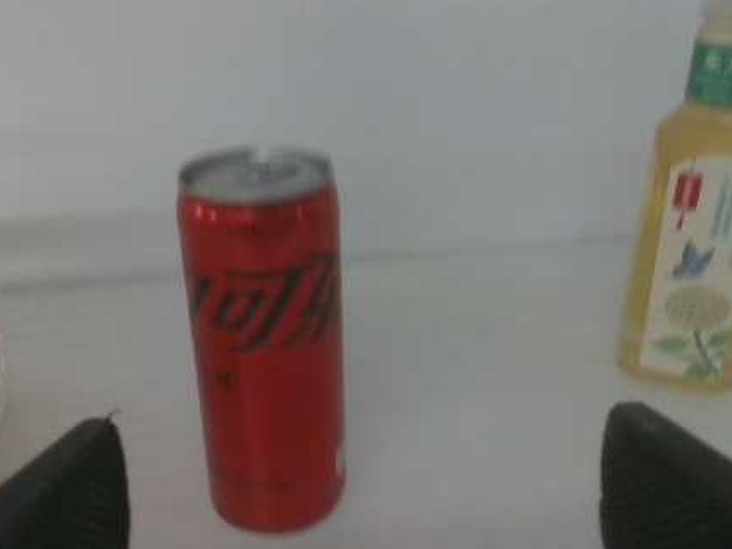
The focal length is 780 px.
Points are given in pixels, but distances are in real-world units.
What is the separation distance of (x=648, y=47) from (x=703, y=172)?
0.634 feet

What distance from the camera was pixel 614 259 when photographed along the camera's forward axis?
1.800 feet

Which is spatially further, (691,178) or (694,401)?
(694,401)

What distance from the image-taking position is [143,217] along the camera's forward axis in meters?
0.508

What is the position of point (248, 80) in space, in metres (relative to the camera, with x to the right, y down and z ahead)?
(-0.072, -0.120, 0.478)

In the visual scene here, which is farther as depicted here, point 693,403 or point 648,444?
point 693,403

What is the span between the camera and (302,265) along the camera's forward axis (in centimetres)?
25.1

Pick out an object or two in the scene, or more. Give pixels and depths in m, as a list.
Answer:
- can [266, 363]: 0.264 m

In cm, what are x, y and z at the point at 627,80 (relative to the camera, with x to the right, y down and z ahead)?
(17.5, -13.0, 52.8)

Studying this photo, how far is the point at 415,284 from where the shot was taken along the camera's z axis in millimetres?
511

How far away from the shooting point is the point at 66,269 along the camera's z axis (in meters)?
0.515

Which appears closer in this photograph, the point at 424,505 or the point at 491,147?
the point at 424,505

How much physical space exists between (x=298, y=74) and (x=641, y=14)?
22.4 centimetres

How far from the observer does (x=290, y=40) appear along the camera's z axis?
471mm

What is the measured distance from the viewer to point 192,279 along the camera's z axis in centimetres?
25.8

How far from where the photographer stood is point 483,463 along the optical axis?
1.169 ft

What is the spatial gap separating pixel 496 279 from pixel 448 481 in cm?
20.2

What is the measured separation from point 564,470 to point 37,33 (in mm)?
368
